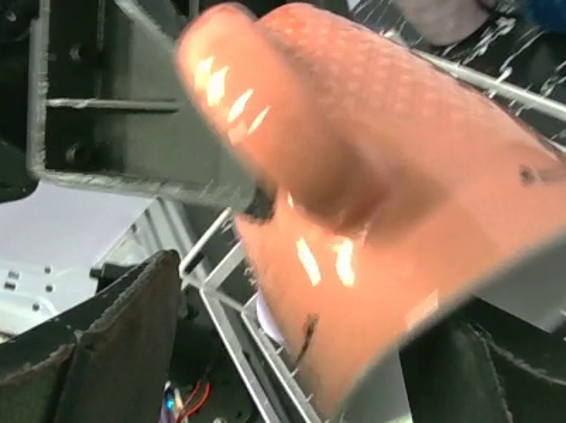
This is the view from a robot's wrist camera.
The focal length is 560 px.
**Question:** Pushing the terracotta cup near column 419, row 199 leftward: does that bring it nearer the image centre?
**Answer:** yes

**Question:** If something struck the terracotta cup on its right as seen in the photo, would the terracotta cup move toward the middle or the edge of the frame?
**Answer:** the middle

